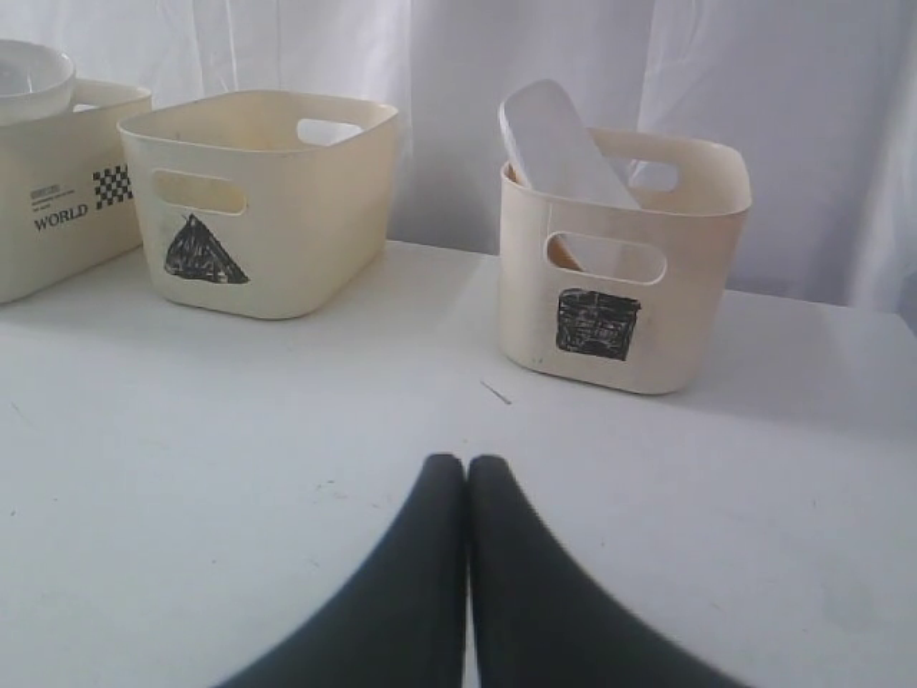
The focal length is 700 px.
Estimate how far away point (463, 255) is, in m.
0.756
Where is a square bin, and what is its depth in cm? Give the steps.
Position in the image: (687, 330)
Edges: (500, 244), (727, 273)
Size in the image = √((727 - 500)² + (273 - 244)²) = 229 px
Real size ≈ 15.3 cm
Distance from the camera = focal length × real size / size in the image = 700 × 15.3 / 229 = 46.8 cm
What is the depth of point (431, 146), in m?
0.800
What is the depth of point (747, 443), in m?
0.492
